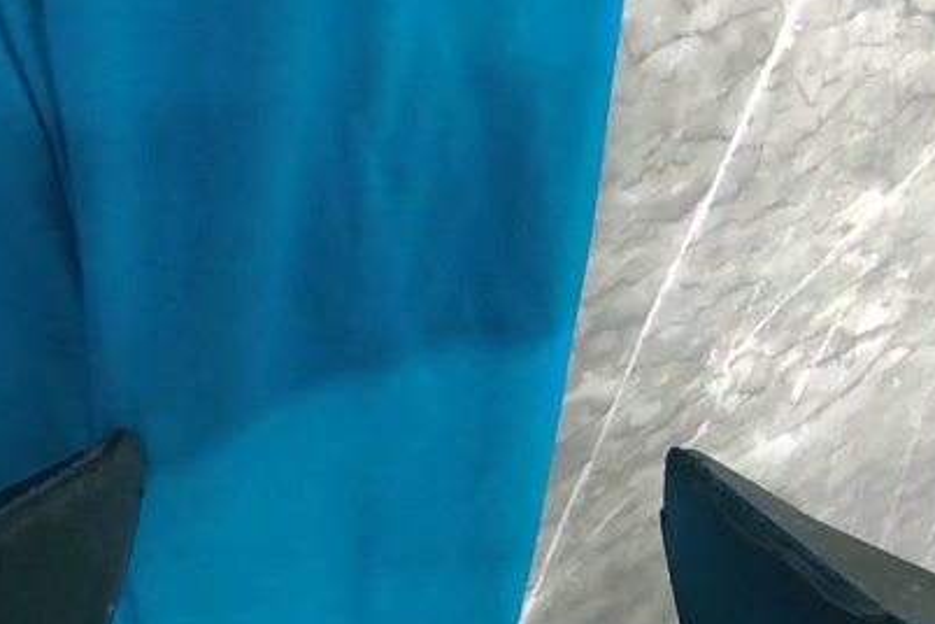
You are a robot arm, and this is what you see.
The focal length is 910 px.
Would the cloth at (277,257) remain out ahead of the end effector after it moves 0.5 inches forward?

yes

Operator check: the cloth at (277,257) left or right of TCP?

left

